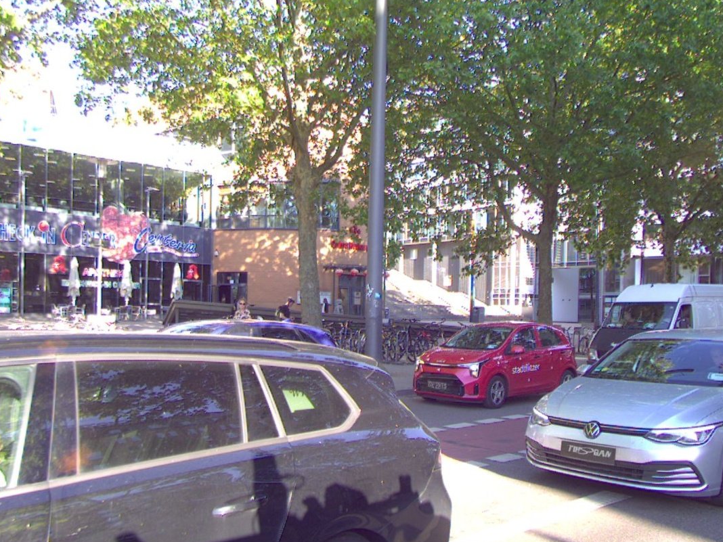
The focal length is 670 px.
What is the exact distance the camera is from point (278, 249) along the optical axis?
4495 cm

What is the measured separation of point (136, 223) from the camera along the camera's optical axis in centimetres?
4247

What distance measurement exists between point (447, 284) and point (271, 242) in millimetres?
38777

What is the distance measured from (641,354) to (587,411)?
2.27 metres

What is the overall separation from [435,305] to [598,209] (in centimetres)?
3103

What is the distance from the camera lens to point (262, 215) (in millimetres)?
45506

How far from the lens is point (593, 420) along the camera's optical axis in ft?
19.3

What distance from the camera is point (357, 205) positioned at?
18.3 m

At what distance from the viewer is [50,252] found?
3877 cm

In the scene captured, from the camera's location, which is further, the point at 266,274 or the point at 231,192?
the point at 266,274

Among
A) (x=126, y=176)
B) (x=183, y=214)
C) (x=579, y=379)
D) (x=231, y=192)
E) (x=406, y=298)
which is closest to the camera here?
(x=579, y=379)

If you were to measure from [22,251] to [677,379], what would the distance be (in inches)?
1484

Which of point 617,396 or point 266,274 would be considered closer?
point 617,396

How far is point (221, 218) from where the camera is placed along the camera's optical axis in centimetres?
4622

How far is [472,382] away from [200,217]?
3831 cm

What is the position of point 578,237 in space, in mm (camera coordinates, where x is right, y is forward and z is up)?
(11286, 36419, 1661)

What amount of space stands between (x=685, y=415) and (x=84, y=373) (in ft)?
16.2

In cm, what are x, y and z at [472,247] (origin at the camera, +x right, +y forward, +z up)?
(537, 3348, 108)

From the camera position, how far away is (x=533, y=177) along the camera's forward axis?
2677 centimetres

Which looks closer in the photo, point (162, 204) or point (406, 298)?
point (162, 204)

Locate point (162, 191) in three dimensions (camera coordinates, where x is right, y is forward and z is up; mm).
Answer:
(-13167, 43760, 5007)

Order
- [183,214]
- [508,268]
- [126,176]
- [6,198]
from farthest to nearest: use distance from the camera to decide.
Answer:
[508,268] → [126,176] → [183,214] → [6,198]

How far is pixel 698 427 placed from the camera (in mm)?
5661
